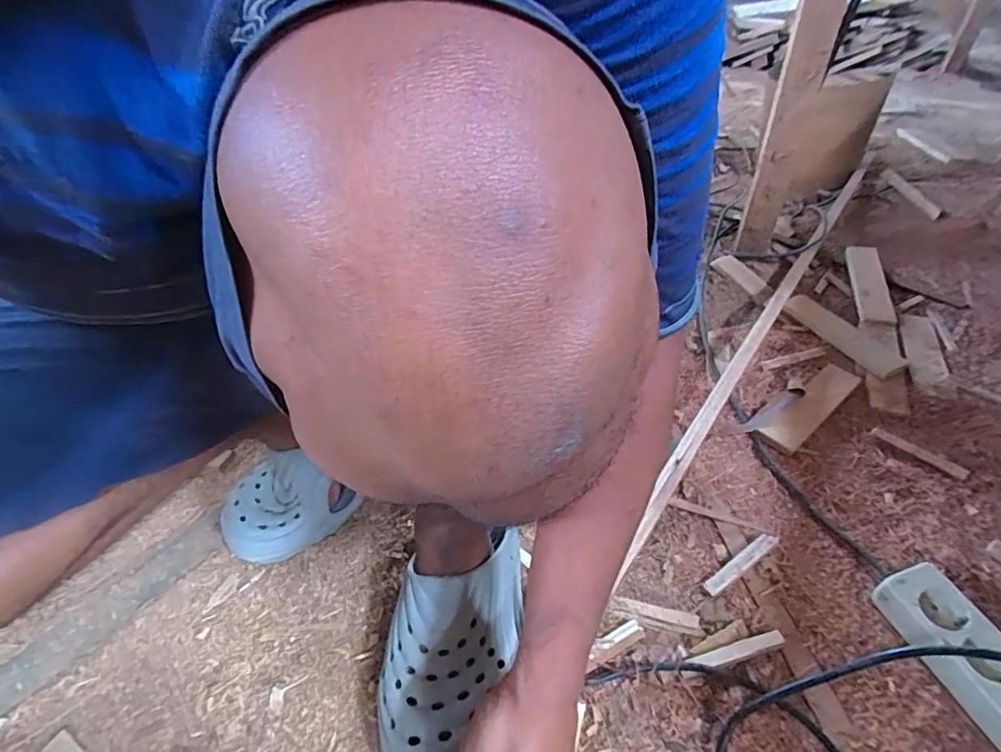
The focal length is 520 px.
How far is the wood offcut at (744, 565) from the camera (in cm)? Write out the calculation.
Edge pixels: (707, 593), (772, 536)
Real size ≈ 9.3 cm
Size in pixels = √((772 − 707)² + (593 − 536)²) = 86 px
Distance from the camera = focal length × real size ÷ size in pixels = 520 × 9.3 ÷ 86 = 56.2 cm
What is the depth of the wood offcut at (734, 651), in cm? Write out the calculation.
Edge pixels: (685, 662), (777, 630)
Real size ≈ 9.2 cm
Size in pixels = √((777 − 685)² + (662 − 630)²) = 97 px
Distance from the camera = focal length × real size ÷ size in pixels = 520 × 9.2 ÷ 97 = 49.3 cm
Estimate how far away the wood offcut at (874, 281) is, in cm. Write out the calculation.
Edge pixels: (859, 246), (879, 323)
Real size ≈ 14.2 cm
Size in pixels = √((879 − 859)² + (323 − 246)²) = 80 px
Distance from the camera = focal length × real size ÷ size in pixels = 520 × 14.2 ÷ 80 = 92.3 cm
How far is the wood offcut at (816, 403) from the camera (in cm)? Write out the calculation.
Edge pixels: (773, 446), (848, 371)
Real size ≈ 14.8 cm
Size in pixels = √((848 − 773)² + (446 − 371)²) = 106 px
Distance from the camera = focal length × real size ÷ size in pixels = 520 × 14.8 ÷ 106 = 72.6 cm
